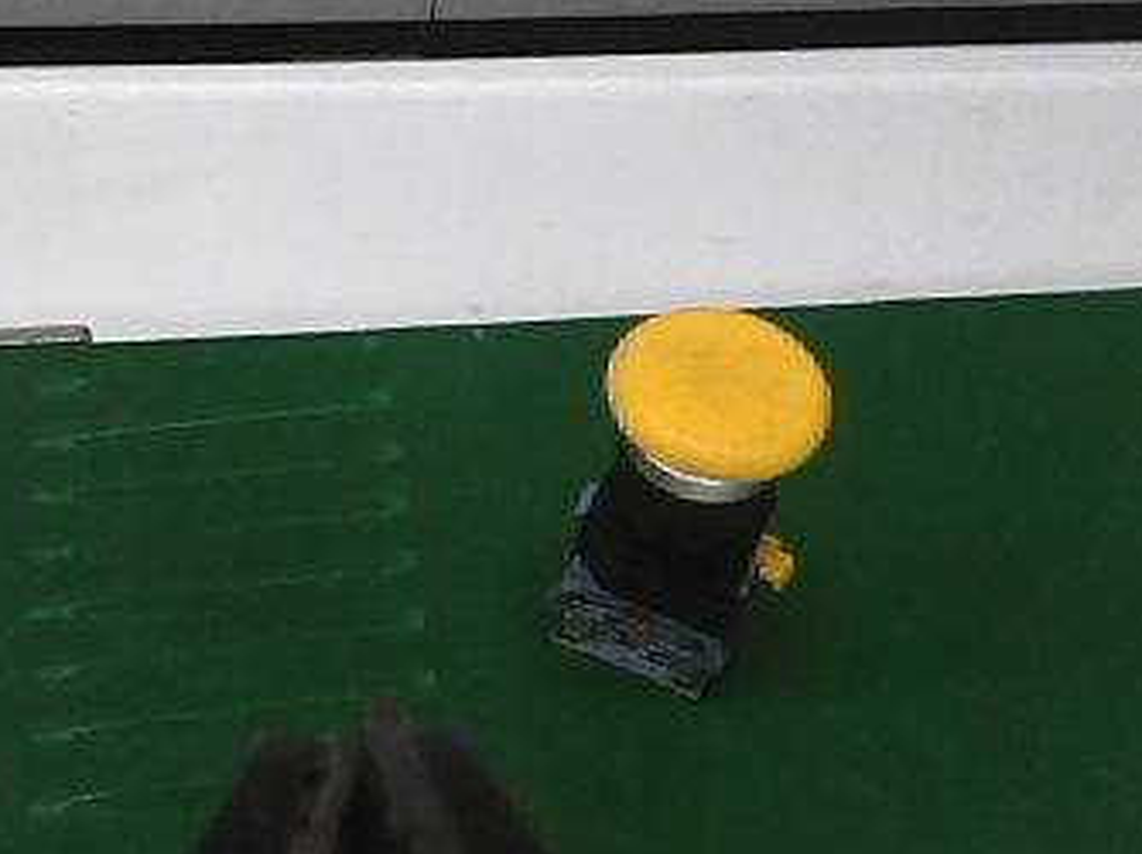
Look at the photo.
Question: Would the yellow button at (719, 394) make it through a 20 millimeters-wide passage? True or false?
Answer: False.

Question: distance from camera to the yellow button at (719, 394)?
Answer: That's 28.8 centimeters.

